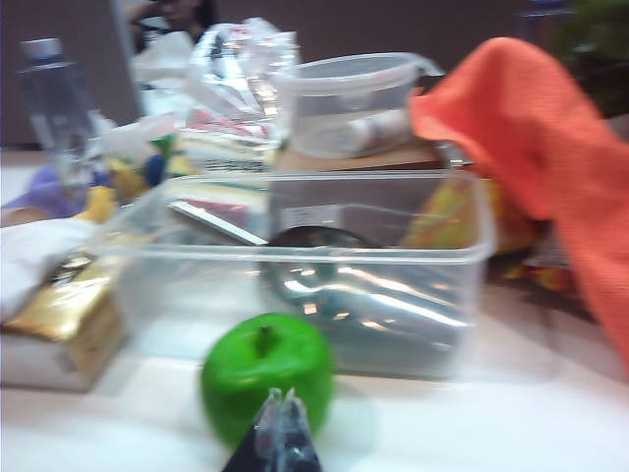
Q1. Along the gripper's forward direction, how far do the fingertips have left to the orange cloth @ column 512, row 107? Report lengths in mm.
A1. 276 mm ahead.

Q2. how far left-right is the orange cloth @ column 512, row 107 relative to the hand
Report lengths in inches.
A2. That's 5.8 in right.

